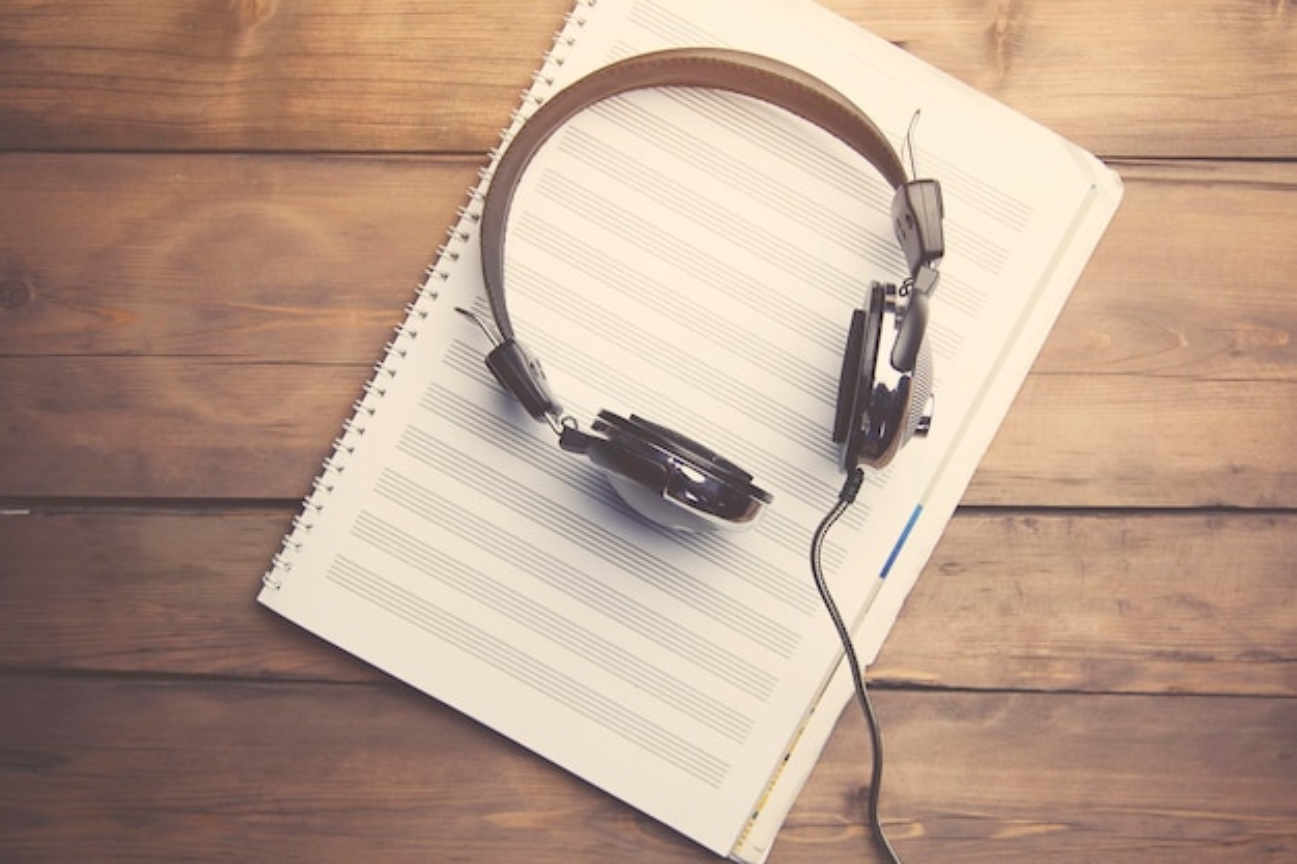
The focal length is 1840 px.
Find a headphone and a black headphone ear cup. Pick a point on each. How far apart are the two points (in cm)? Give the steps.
Headphone: pixel (871, 334), depth: about 69.7 cm
Black headphone ear cup: pixel (670, 475), depth: about 68.3 cm
Difference in the image plane: about 9.3 cm
Depth difference = 69.7 - 68.3 = 1.4 cm
Distance = sqrt(difference in the image plane^2 + depth difference^2) = sqrt(9.3^2 + 1.4^2) = 9.4 cm
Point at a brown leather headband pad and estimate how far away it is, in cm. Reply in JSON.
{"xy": [672, 73], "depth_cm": 75.1}
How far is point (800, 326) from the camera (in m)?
0.759
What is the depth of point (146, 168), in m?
0.778
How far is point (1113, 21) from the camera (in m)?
0.776
